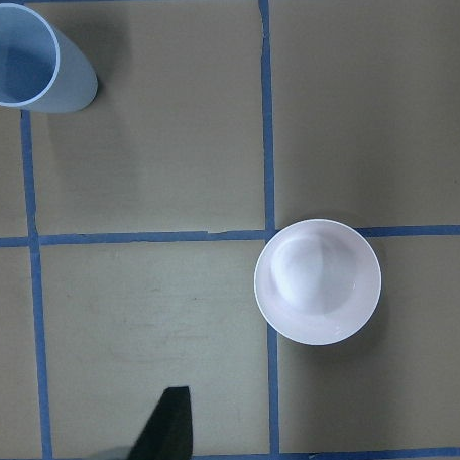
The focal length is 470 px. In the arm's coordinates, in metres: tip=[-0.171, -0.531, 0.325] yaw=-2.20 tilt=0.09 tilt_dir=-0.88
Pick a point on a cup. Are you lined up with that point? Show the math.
Cup: pixel (25, 66)
Spot straight below the gripper: (302, 276)
Error right in the picture ≈ -0.256 m
Error up in the picture ≈ 0.209 m
Picture right, in the arm's axes = (cos(yaw), sin(yaw)) = (cos(-2.20), sin(-2.20)) = (-0.589, -0.808)
Picture up, in the arm's axes = (-sin(yaw), cos(yaw)) = (0.808, -0.589)
Move = error right · picture right + error up · picture up = -0.256 · (-0.589, -0.808) + 0.209 · (0.808, -0.589) = (0.320, 0.084) m
Goal = tip + move = (-0.171, -0.531) + (0.320, 0.084) = (0.149, -0.447) m
Distance to move = √(0.320² + 0.084²) = 0.331 m
Lined up (within 0.02 m)? 0.331 ≥ 0.02, so no
